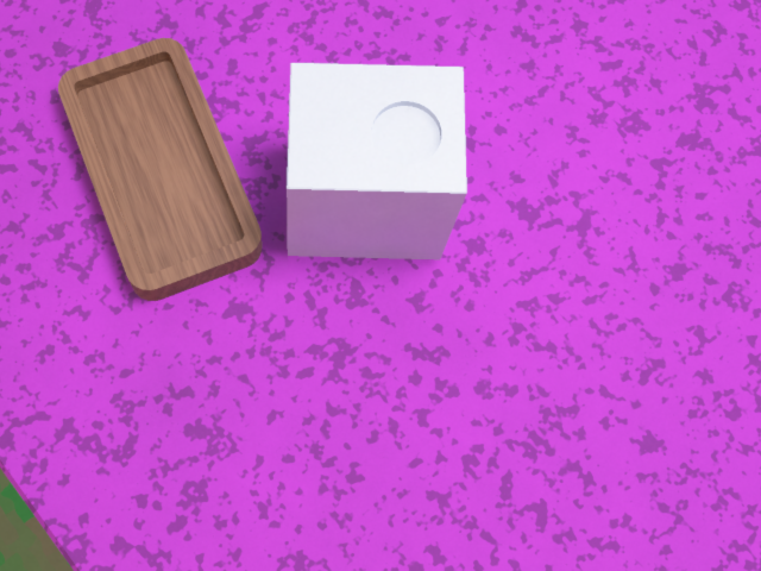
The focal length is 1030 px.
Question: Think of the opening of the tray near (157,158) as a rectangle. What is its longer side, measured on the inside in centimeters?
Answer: 9.6

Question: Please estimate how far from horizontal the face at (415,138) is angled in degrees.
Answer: 0

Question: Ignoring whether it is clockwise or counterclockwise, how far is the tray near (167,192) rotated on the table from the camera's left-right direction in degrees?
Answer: 66

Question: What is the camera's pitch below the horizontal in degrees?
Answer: 71

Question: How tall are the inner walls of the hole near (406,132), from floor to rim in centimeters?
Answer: 0.4

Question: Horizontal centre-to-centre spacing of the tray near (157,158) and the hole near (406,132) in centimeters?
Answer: 10.1

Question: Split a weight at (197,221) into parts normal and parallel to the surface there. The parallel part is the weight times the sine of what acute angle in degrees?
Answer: 0

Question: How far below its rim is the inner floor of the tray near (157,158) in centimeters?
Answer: 0.8

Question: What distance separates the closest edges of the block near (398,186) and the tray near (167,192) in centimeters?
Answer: 1.1

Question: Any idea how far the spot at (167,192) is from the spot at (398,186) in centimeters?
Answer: 11.6

